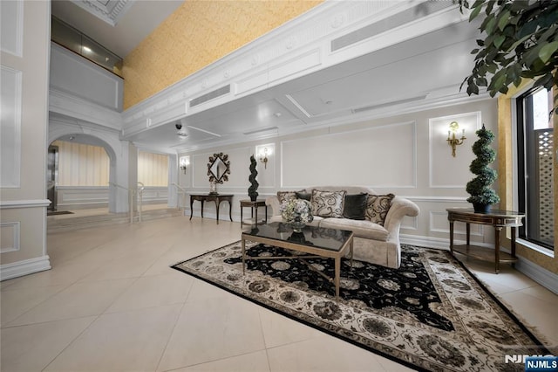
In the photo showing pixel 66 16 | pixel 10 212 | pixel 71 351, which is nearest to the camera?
pixel 71 351

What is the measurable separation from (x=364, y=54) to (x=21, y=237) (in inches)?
172

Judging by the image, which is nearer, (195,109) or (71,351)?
(71,351)

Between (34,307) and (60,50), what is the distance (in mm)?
5613

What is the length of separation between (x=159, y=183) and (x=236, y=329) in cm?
947

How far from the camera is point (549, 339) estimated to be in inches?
47.7

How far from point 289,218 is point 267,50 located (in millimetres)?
2338

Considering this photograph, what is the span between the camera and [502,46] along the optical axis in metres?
0.94

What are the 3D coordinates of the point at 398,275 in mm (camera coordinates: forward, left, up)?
(2100, -1369, -1020)

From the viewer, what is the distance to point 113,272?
2.14 m

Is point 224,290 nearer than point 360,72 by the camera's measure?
Yes

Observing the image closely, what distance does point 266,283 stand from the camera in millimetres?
1912

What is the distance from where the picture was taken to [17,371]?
988 mm

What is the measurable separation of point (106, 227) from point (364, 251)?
5.62m

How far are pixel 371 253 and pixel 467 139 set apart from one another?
8.13 feet

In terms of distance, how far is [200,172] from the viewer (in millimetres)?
6309

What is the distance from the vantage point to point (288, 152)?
4.68 metres

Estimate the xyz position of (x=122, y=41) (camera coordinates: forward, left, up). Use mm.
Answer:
(4703, 4003, 3691)

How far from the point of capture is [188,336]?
1.24 m

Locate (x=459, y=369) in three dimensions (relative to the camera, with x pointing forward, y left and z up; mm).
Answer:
(1009, -993, -1007)

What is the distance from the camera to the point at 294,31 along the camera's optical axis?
92.7 inches

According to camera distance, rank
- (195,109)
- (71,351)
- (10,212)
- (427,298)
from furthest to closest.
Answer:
(195,109), (10,212), (427,298), (71,351)

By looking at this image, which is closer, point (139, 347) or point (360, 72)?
point (139, 347)
